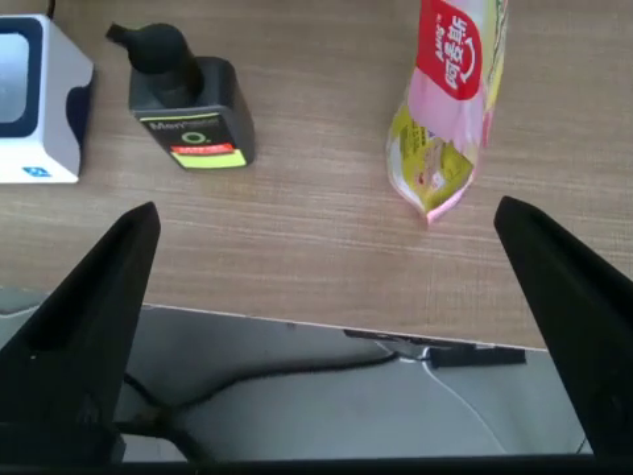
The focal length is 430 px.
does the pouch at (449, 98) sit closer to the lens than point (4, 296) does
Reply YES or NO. YES
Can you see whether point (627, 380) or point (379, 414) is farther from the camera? point (379, 414)
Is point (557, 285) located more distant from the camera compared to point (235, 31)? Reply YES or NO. NO
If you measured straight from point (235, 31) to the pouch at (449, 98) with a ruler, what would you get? 218mm
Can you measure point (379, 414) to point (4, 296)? 955mm
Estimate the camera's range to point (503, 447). 1032mm
